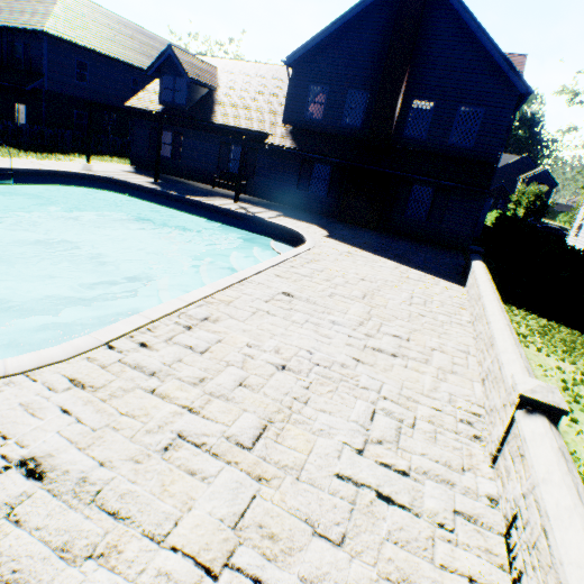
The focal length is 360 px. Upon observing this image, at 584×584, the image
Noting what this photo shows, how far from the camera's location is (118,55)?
27.4m

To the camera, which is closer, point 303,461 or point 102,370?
point 303,461

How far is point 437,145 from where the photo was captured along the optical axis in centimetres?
1546

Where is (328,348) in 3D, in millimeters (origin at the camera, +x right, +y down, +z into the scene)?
(580, 868, 5705)

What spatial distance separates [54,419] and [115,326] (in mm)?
1739

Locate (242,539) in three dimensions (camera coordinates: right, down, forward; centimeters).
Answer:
(-37, 183, 284)

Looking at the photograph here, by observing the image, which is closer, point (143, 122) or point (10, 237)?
point (10, 237)

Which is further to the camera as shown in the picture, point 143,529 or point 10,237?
point 10,237

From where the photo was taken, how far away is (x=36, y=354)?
425cm

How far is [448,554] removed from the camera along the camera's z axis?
3.02 meters

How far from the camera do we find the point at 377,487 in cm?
348

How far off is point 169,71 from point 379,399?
2225cm

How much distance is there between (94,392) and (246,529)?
2.15 m

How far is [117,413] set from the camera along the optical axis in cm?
373

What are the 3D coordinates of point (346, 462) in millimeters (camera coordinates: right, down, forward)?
(547, 1672, 3695)

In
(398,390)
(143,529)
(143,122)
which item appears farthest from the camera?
(143,122)

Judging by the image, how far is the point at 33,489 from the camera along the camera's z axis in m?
2.90

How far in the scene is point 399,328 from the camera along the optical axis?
22.7ft

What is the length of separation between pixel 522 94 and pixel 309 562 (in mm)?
17369

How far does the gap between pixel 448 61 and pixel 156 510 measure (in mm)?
17965

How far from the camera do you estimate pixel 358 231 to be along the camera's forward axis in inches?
626

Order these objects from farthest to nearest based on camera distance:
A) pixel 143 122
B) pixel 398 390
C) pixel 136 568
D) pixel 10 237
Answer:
pixel 143 122 > pixel 10 237 > pixel 398 390 > pixel 136 568

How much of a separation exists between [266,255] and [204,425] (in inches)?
382
